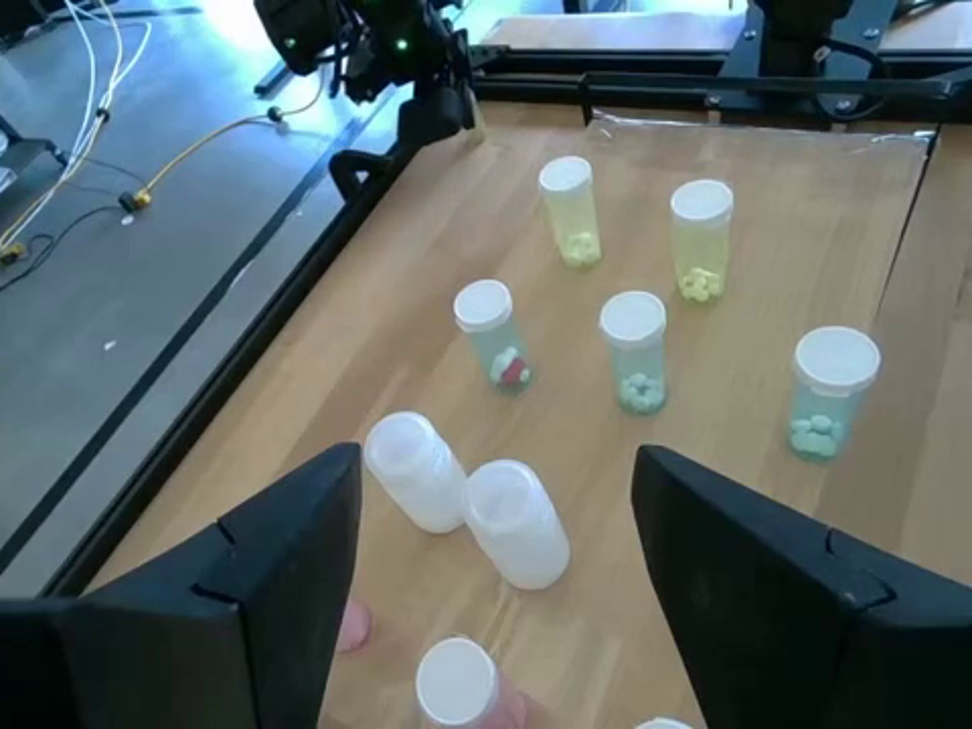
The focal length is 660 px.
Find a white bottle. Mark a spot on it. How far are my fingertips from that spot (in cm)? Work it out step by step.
Where the fingertips would meet: at (498, 485), depth ≈ 11.0 cm
White bottle: at (412, 462), depth ≈ 26.7 cm
Forward = object depth - fingertip depth = 26.7 - 11.0 = 15.7 cm
Right of the fingertips ≈ -2.1 cm
Down from the fingertips ≈ 1.8 cm
Total distance = √(forward² + right² + down²) = √(15.7² + (-2.1)² + 1.8²) = 15.9 cm
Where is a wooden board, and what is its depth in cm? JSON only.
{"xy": [371, 357], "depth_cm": 58.6}
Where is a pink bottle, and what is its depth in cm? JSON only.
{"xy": [468, 697], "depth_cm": 20.6}
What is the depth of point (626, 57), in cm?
71.7
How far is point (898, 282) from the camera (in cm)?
47.0
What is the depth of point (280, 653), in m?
0.069
